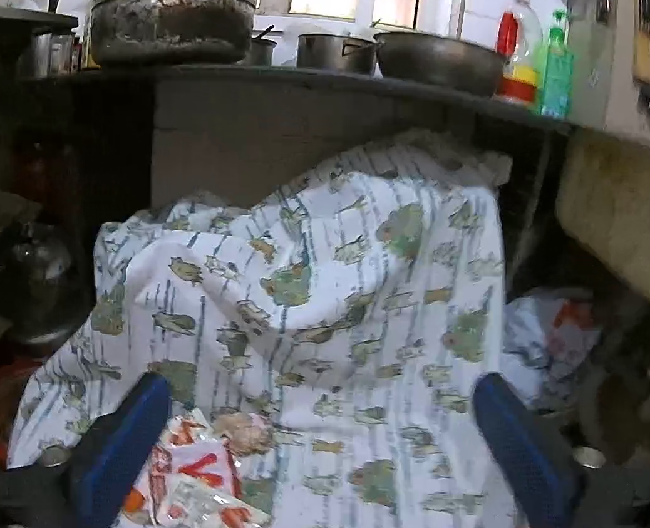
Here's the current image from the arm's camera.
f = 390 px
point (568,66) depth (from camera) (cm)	61.2
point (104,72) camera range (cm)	41.6
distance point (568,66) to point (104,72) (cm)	85.1
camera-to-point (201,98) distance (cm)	77.4
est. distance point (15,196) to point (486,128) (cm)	104.0
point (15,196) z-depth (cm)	68.5
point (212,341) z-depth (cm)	42.5
